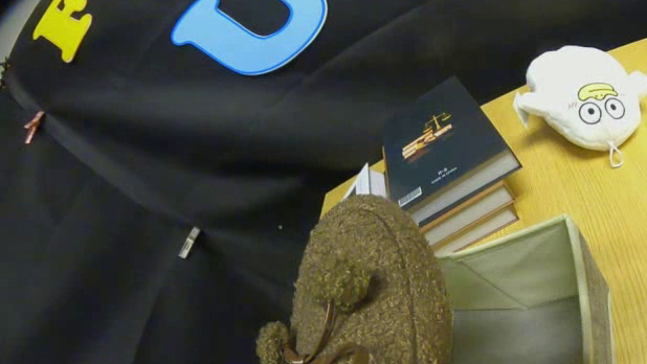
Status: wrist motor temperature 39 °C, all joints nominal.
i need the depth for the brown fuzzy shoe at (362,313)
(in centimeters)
roughly 12.3 centimetres
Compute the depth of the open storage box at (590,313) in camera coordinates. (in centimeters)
roughly 12.9 centimetres
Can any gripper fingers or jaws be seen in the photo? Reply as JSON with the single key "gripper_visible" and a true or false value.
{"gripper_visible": false}
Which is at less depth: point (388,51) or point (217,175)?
point (388,51)
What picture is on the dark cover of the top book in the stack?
It shows a golden set of balance scales with what looks like a stack of books.
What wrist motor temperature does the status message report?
39 °C
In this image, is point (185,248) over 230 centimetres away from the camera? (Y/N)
N
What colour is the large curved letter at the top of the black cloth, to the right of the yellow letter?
Light blue
